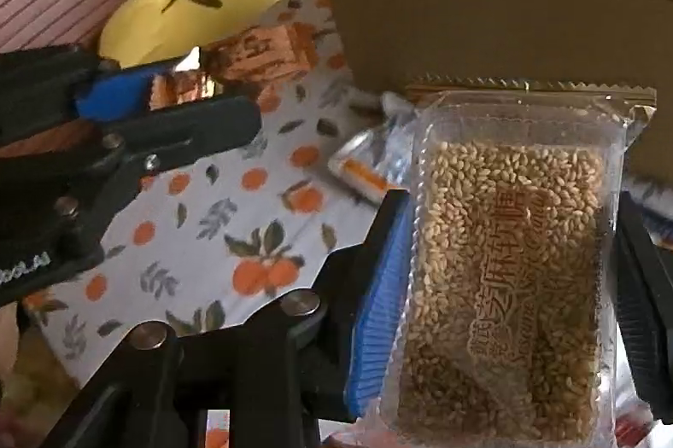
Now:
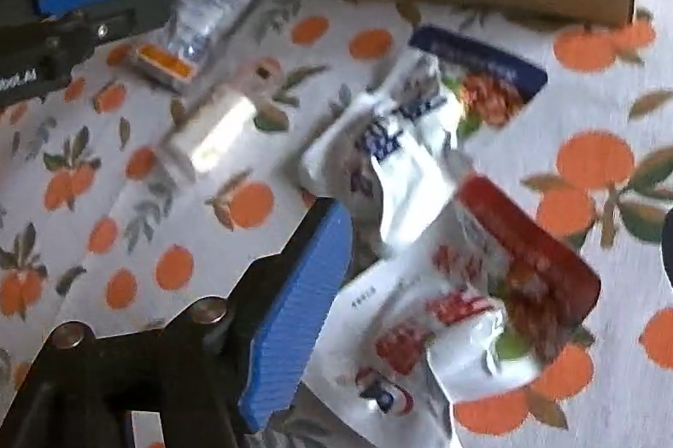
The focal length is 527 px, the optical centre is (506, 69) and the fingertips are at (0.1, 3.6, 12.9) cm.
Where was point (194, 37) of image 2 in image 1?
[402, 165]
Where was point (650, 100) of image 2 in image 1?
out of view
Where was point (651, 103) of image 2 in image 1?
out of view
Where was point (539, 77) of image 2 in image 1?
out of view
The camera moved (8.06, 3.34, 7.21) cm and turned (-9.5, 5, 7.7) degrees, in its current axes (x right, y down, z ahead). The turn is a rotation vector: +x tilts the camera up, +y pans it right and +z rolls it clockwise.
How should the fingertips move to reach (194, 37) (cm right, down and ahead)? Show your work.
Same point in image 1: (402, 165)
Lens distortion: too large to triangulate
Estimated depth ≈ 24.7 cm
Right of the camera ≈ -16.8 cm
Down from the camera ≈ -1.7 cm
Offset = (right, down, depth) − fingertips = (-16.8, -1.7, 24.7) − (0.1, 3.6, 12.9) = (-16.9, -5.3, 11.8) cm
Between the fingers? no
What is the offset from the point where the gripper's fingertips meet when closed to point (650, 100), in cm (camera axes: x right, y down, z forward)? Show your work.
Same point in image 1: out of view, so can't triangulate
Estimated depth ≈ 19.7 cm
Right of the camera = (x − centre x) × depth ÷ focal length = (650 − 506) × 19.7 ÷ 527 = 5.4 cm
Down from the camera = (y − centre y) × depth ÷ focal length = (100 − 69) × 19.7 ÷ 527 = 1.2 cm
Offset = (right, down, depth) − fingertips = (5.4, 1.2, 19.7) − (0.1, 3.6, 12.9) = (5.3, -2.4, 6.8) cm
Between the fingers? no
